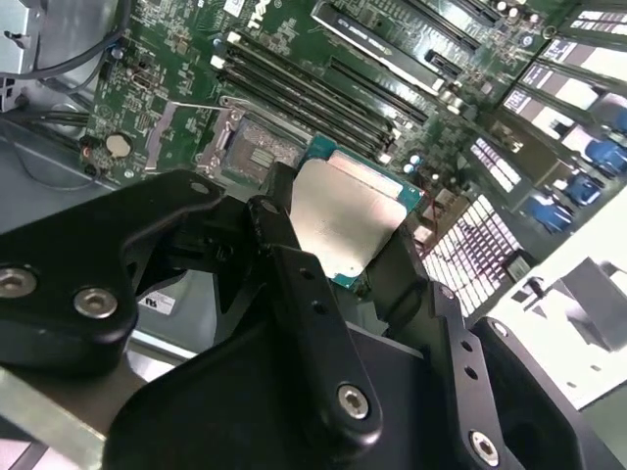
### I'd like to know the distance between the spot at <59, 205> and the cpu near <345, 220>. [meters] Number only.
0.267

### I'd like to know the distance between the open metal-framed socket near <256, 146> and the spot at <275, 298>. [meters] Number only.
0.268

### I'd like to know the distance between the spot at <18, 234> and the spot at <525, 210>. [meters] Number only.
0.245

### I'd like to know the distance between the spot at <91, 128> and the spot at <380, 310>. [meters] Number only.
0.311

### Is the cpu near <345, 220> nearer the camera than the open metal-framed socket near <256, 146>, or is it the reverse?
cpu

